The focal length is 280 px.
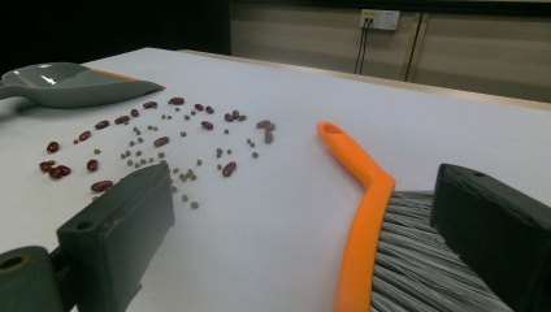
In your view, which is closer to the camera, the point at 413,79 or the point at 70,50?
the point at 70,50

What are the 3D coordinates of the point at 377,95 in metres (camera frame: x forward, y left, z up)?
(0.381, -0.138, 0.081)

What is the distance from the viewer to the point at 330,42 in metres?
1.454

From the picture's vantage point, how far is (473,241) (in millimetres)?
68

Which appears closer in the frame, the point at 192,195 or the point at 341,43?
the point at 192,195

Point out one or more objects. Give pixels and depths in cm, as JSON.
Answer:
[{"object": "brush", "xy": [364, 215], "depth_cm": 17.4}]

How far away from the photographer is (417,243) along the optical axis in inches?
6.64

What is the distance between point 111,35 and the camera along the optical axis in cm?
90.3

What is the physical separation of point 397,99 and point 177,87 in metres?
0.308

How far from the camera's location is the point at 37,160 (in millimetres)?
253

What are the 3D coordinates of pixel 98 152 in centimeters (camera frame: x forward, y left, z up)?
(26.1, 16.4, 0.2)

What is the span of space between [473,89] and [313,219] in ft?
4.657

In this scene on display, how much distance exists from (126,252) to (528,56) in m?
1.531

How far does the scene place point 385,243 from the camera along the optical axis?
0.168 m

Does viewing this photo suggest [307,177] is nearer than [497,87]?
Yes

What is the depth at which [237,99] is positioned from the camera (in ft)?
1.224

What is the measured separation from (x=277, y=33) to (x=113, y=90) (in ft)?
4.473

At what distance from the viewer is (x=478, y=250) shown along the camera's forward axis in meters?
0.067
